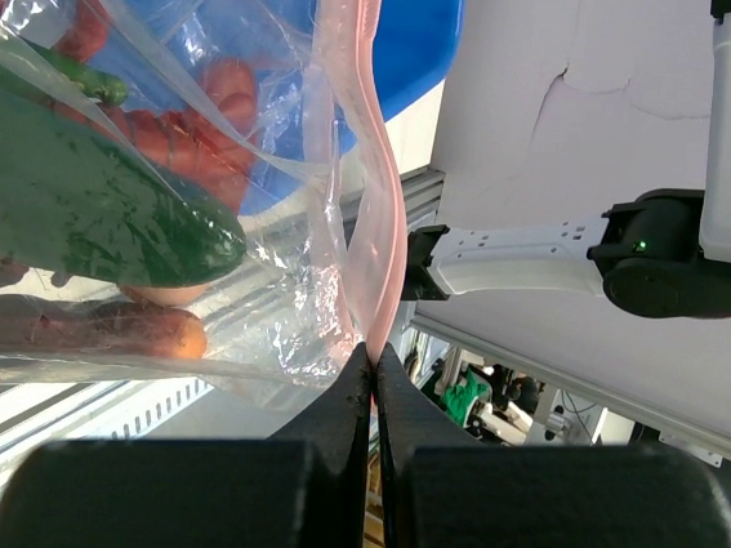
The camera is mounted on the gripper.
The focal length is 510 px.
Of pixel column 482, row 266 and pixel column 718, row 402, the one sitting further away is pixel column 718, row 402.
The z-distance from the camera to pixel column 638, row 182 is 741 mm.
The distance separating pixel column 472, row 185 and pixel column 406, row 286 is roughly 332 mm.
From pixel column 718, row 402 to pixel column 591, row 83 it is 552 mm.
